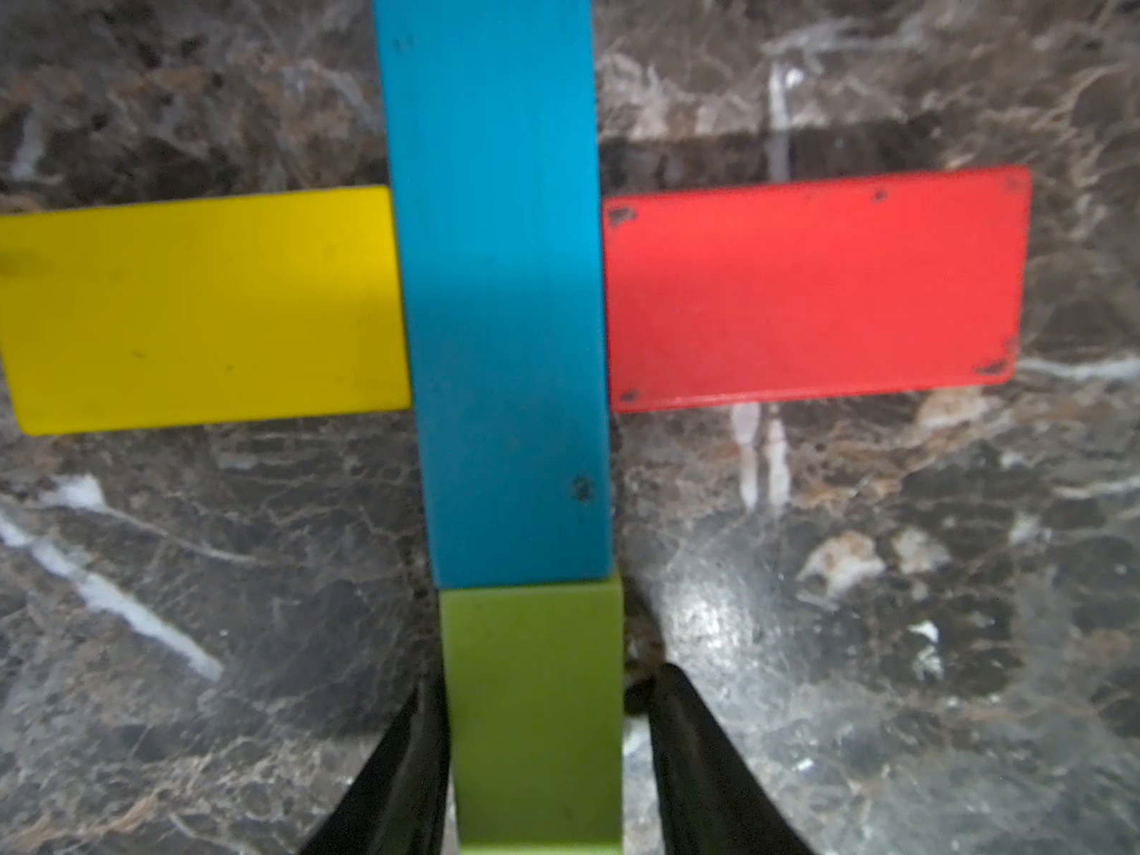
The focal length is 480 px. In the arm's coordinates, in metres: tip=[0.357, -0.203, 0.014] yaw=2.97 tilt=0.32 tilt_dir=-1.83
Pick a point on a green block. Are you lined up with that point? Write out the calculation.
Green block: at (533, 740)
Going straight down, the gripper lands at: (543, 685)
Error right in the image: about -0.002 m
Error up in the image: about 0.002 m
Image right, in the arm's axes = (cos(yaw), sin(yaw)) = (cos(2.97), sin(2.97)) = (-0.985, 0.171)
Image up, in the arm's axes = (-sin(yaw), cos(yaw)) = (-0.171, -0.985)
Move = error right * image right + error up * image up = -0.002 * (-0.985, 0.171) + 0.002 * (-0.171, -0.985) = (0.002, -0.002) m
Target = tip + move = (0.357, -0.203) + (0.002, -0.002) = (0.359, -0.205) m
Distance to move = sqrt(0.002^2 + (-0.002)^2) = 0.003 m
Lined up (within 0.02 m)? 0.003 < 0.02, so yes
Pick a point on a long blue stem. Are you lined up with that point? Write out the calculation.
Long blue stem: at (501, 296)
Going straight down, the gripper lands at: (543, 685)
Error right in the image: about -0.006 m
Error up in the image: about 0.070 m
Image right, in the arm's axes = (cos(yaw), sin(yaw)) = (cos(2.97), sin(2.97)) = (-0.985, 0.171)
Image up, in the arm's axes = (-sin(yaw), cos(yaw)) = (-0.171, -0.985)
Move = error right * image right + error up * image up = -0.006 * (-0.985, 0.171) + 0.070 * (-0.171, -0.985) = (-0.006, -0.070) m
Target = tip + move = (0.357, -0.203) + (-0.006, -0.070) = (0.351, -0.273) m
Distance to move = sqrt((-0.006)^2 + (-0.070)^2) = 0.070 m
Lined up (within 0.02 m)? 0.070 >= 0.02, so no
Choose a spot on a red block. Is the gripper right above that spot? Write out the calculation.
Red block: at (810, 290)
Going straight down, the gripper lands at: (543, 685)
Error right in the image: about 0.039 m
Error up in the image: about 0.071 m
Image right, in the arm's axes = (cos(yaw), sin(yaw)) = (cos(2.97), sin(2.97)) = (-0.985, 0.171)
Image up, in the arm's axes = (-sin(yaw), cos(yaw)) = (-0.171, -0.985)
Move = error right * image right + error up * image up = 0.039 * (-0.985, 0.171) + 0.071 * (-0.171, -0.985) = (-0.051, -0.063) m
Target = tip + move = (0.357, -0.203) + (-0.051, -0.063) = (0.306, -0.266) m
Distance to move = sqrt((-0.051)^2 + (-0.063)^2) = 0.081 m
Lined up (within 0.02 m)? 0.081 >= 0.02, so no
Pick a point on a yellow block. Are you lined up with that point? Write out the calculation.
Yellow block: at (189, 310)
Going straight down, the gripper lands at: (543, 685)
Error right in the image: about -0.051 m
Error up in the image: about 0.068 m
Image right, in the arm's axes = (cos(yaw), sin(yaw)) = (cos(2.97), sin(2.97)) = (-0.985, 0.171)
Image up, in the arm's axes = (-sin(yaw), cos(yaw)) = (-0.171, -0.985)
Move = error right * image right + error up * image up = -0.051 * (-0.985, 0.171) + 0.068 * (-0.171, -0.985) = (0.039, -0.076) m
Target = tip + move = (0.357, -0.203) + (0.039, -0.076) = (0.396, -0.279) m
Distance to move = sqrt(0.039^2 + (-0.076)^2) = 0.085 m
Lined up (within 0.02 m)? 0.085 >= 0.02, so no
